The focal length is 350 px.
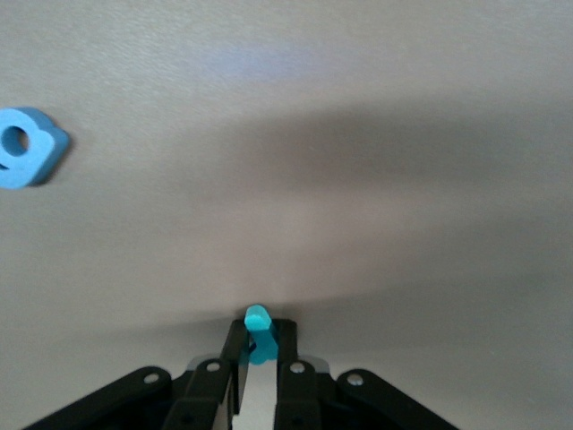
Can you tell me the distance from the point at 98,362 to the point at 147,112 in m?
0.12

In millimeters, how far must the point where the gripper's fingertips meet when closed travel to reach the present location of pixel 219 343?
22

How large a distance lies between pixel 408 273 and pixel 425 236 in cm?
1.8

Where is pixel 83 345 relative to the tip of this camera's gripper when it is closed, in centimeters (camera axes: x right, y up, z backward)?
(-8.9, -0.3, -0.4)

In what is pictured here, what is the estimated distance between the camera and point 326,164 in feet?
0.45

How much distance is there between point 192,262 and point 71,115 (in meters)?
0.07

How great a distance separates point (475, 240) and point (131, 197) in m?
0.14

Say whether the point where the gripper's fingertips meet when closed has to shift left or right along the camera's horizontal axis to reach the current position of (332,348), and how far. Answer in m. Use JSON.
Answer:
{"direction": "right", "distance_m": 0.031}

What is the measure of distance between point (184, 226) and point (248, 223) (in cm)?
2.7

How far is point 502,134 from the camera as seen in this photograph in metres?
0.13

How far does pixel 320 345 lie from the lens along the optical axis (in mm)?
162

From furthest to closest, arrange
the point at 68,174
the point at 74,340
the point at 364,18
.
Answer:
the point at 74,340 → the point at 68,174 → the point at 364,18

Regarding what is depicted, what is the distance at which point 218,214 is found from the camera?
0.473 feet

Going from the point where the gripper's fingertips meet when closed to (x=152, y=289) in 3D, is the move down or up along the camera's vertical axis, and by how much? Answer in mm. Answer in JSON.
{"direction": "up", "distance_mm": 27}

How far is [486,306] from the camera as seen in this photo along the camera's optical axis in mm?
153

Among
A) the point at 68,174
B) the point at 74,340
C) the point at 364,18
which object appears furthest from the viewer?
the point at 74,340

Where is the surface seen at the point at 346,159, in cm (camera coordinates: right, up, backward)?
(2.2, 2.2, -13.5)

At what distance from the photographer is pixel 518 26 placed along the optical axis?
0.387 ft

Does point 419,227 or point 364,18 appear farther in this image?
point 419,227

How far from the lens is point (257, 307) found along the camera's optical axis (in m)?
0.15

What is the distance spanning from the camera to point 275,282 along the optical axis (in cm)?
15.3

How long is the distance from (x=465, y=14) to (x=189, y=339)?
17.4 cm

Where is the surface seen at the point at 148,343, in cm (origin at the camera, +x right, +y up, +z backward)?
(-6.8, -6.1, -16.6)

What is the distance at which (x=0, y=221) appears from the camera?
5.85 inches

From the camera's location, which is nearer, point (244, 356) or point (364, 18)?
point (364, 18)

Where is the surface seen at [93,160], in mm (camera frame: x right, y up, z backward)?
(-79, 22, -139)
